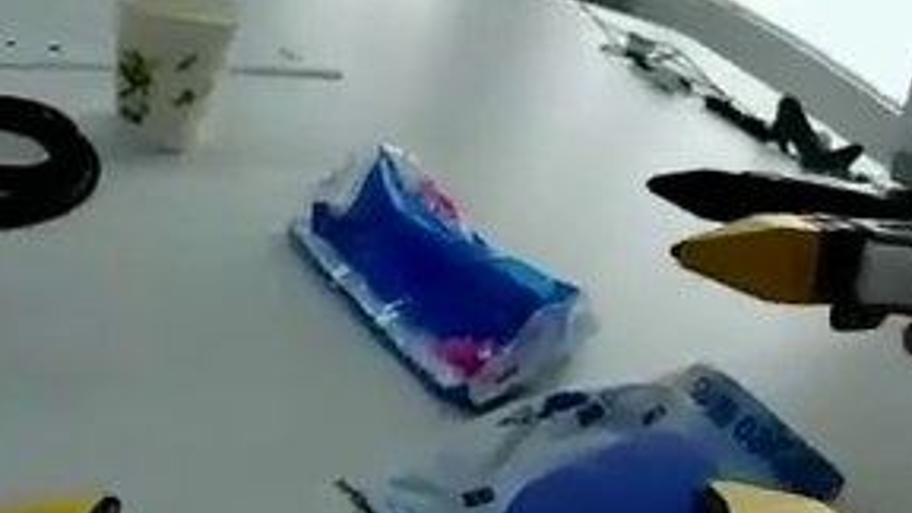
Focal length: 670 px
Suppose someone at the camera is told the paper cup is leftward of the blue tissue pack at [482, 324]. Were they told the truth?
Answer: yes
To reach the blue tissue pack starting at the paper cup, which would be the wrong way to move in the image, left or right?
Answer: left
